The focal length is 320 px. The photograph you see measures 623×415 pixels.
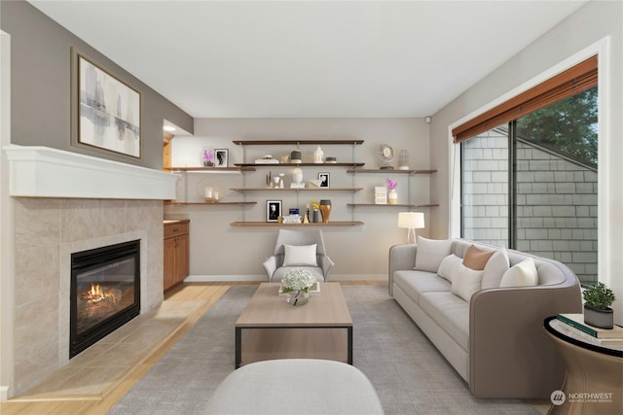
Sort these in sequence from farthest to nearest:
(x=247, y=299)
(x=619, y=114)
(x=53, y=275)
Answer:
(x=247, y=299) > (x=53, y=275) > (x=619, y=114)

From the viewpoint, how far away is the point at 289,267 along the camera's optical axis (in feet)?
13.3

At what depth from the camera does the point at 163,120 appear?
13.3 ft

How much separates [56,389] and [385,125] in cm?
479

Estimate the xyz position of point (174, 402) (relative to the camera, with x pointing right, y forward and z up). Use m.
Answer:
(-0.84, 1.97, -1.20)

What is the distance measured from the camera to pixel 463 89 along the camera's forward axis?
150 inches

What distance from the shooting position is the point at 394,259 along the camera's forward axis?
4.05 m

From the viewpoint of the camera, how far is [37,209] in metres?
2.16

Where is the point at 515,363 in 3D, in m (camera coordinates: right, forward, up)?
(1.24, 1.96, -0.95)

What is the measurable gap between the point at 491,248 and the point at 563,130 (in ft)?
3.77

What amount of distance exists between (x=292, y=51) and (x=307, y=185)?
7.95 ft

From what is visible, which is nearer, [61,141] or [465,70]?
[61,141]

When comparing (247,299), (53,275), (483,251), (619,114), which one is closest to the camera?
(619,114)

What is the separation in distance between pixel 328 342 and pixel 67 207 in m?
2.28

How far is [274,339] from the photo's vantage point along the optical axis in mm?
2652

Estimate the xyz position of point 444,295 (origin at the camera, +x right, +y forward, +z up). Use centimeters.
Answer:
(117, 283, -78)

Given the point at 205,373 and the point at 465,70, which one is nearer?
the point at 205,373

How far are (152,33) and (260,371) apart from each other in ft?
8.45

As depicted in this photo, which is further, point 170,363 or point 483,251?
point 483,251

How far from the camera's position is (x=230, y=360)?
249cm

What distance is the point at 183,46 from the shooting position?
2.71m

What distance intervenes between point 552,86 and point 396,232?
2.95 metres

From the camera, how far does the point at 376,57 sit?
9.62ft
